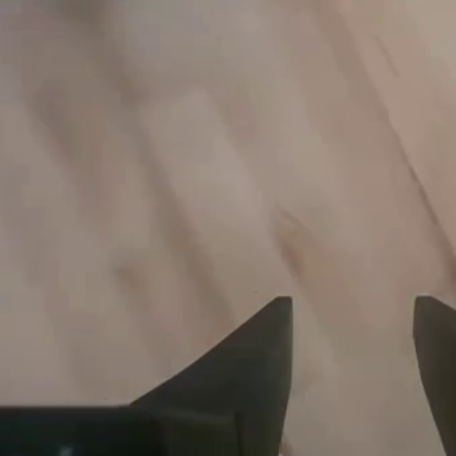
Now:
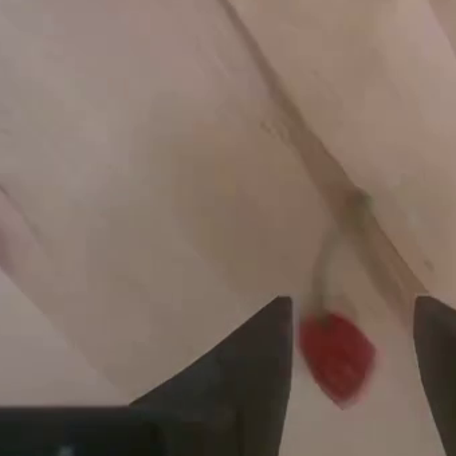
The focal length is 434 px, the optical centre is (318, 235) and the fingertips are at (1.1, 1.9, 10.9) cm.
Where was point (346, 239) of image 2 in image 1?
[453, 290]
